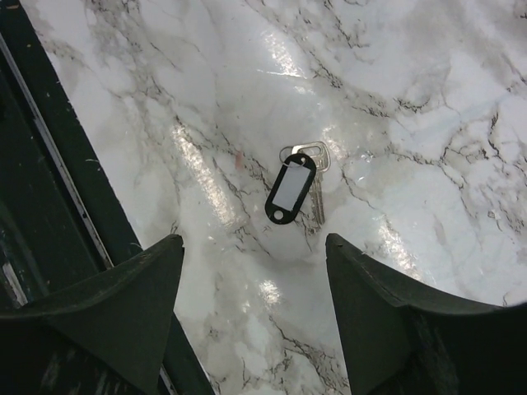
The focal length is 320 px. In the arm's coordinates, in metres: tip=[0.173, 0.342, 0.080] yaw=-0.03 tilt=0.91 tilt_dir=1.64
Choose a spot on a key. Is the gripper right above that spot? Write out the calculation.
Key: at (317, 150)
Spot straight below the gripper: (270, 231)
Error right in the picture ≈ 0.032 m
Error up in the picture ≈ 0.053 m
Picture right, in the arm's axes = (cos(yaw), sin(yaw)) = (cos(-0.03), sin(-0.03)) = (1.000, -0.030)
Picture up, in the arm's axes = (-sin(yaw), cos(yaw)) = (0.030, 1.000)
Move = error right × picture right + error up × picture up = 0.032 × (1.000, -0.030) + 0.053 × (0.030, 1.000) = (0.034, 0.052) m
New position = tip + move = (0.173, 0.342) + (0.034, 0.052) = (0.207, 0.394) m
Distance to move = √(0.034² + 0.052²) = 0.062 m
Lined up (within 0.02 m)? 0.062 ≥ 0.02, so no
